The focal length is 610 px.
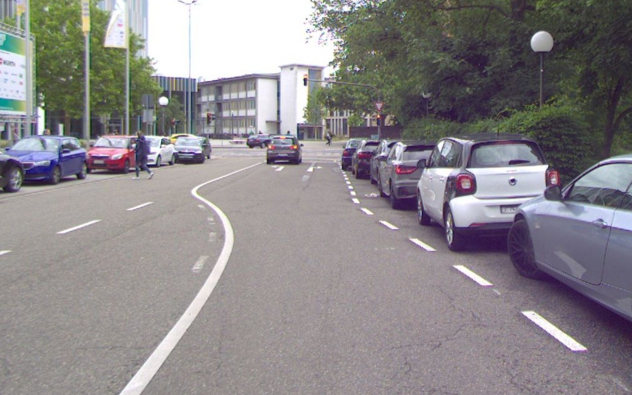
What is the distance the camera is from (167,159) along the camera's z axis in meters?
33.2

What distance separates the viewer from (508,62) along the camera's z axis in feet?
68.1

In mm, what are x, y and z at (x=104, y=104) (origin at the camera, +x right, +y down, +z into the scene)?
(-14522, -6278, 44249)

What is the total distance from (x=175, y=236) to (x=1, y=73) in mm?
18844

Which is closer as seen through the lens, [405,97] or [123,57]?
[405,97]

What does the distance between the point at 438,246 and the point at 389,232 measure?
1496 mm

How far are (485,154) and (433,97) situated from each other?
12.1 meters

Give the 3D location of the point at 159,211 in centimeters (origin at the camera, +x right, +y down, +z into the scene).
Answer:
(-295, 23, 1224)

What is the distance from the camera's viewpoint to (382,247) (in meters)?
8.32

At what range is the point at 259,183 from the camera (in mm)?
18204

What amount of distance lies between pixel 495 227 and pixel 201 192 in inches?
378

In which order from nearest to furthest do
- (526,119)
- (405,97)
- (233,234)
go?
(233,234), (526,119), (405,97)

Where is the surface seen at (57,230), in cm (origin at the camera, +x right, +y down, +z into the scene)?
(-402, 46, 1027)

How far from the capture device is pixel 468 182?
7975mm

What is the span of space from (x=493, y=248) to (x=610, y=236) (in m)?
3.46

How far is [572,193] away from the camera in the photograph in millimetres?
5603

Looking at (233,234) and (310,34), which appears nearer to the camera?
(233,234)

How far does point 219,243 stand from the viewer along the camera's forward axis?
867 centimetres

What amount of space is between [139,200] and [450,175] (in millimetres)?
8571

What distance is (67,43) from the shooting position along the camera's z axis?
42.6 meters

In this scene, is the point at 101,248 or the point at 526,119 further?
the point at 526,119

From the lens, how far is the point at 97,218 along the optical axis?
37.8 ft

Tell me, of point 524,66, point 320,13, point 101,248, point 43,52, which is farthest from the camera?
point 43,52
